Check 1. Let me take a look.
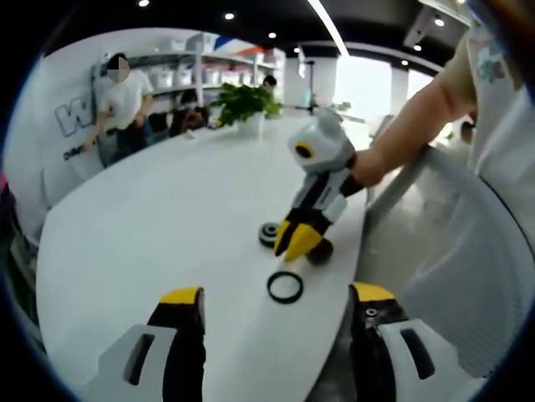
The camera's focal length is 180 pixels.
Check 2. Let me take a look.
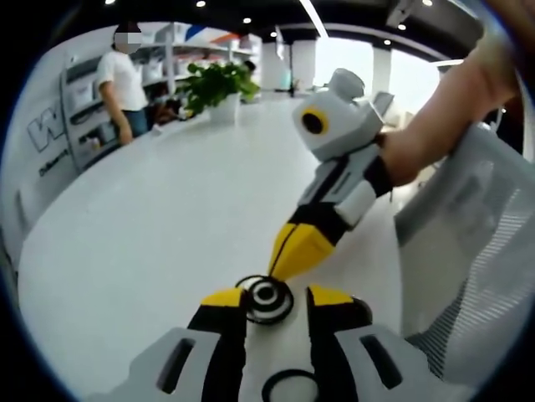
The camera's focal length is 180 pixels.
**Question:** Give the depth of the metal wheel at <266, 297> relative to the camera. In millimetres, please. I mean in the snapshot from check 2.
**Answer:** around 128 millimeters

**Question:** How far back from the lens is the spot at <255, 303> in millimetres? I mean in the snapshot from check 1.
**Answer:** around 192 millimeters

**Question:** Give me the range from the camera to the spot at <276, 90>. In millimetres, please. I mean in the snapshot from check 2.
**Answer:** around 1672 millimeters

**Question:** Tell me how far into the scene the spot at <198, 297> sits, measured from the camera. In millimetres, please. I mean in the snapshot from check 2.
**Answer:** around 145 millimeters

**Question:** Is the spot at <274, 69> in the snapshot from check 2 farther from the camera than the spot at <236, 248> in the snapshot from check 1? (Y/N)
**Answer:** Y

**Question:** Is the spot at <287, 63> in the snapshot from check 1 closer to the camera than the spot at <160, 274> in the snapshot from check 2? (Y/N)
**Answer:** N

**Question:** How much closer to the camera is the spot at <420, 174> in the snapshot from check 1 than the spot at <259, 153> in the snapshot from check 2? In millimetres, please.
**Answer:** 169 millimeters

